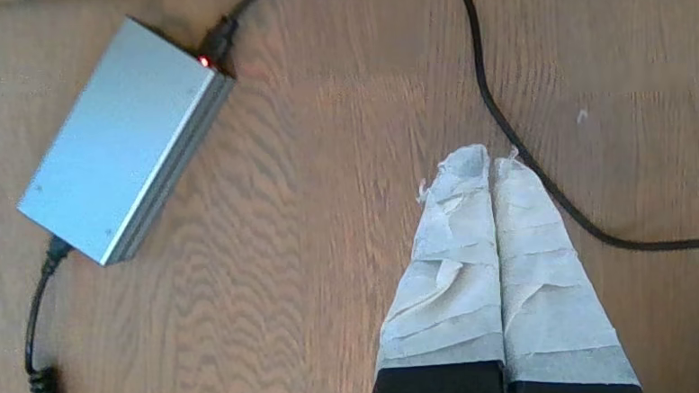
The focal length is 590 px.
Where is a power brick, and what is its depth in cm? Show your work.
Position in the image: (121, 140)
Edges: (67, 243), (180, 48)
Apparent size = √((180 - 67)² + (243 - 48)²) = 225 px
Physical size ≈ 21.9 cm
Distance = focal length × physical size / apparent size = 590 × 21.9 / 225 = 57.4 cm
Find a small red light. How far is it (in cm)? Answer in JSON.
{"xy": [204, 60], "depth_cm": 55.5}
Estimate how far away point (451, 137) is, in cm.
58.8
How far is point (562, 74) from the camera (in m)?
0.581
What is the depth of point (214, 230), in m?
0.606
